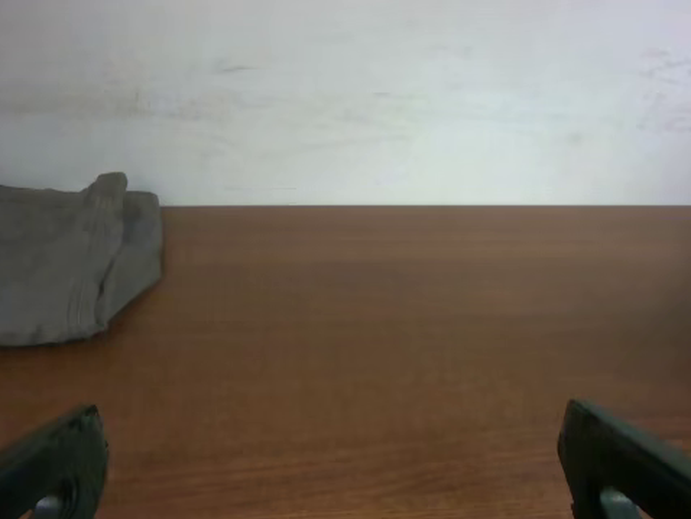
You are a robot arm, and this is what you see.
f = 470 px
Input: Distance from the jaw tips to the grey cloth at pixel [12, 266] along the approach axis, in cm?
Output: 30.0 centimetres
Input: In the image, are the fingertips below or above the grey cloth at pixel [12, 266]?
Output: below
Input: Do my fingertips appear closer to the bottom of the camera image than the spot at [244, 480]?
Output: no
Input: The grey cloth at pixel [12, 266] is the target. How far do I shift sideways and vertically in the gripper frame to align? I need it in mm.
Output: 290 millimetres to the left, 115 millimetres down
